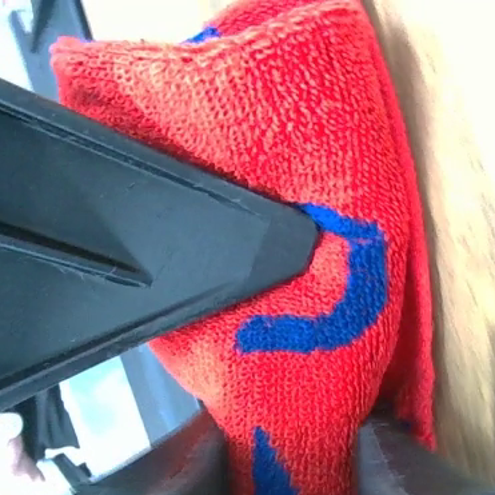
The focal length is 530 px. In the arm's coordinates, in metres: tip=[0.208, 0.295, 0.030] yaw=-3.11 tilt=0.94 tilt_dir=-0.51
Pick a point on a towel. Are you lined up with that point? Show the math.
Towel: at (275, 99)
Going straight down, the gripper lands at: (323, 381)
Error right in the picture: about 0.020 m (measured parallel to the ground, though from here the point appears left of the landing spot)
Error up in the picture: about 0.077 m
Picture right, in the arm's axes = (cos(yaw), sin(yaw)) = (cos(-3.11), sin(-3.11)) = (-1.000, -0.032)
Picture up, in the arm's axes = (-sin(yaw), cos(yaw)) = (0.032, -1.000)
Move = error right * picture right + error up * picture up = 0.020 * (-1.000, -0.032) + 0.077 * (0.032, -1.000) = (-0.018, -0.078) m
Target = tip + move = (0.208, 0.295) + (-0.018, -0.078) = (0.190, 0.217) m
Length of the move = sqrt((-0.018)^2 + (-0.078)^2) = 0.080 m
Lined up (within 0.02 m)? 0.080 >= 0.02, so no
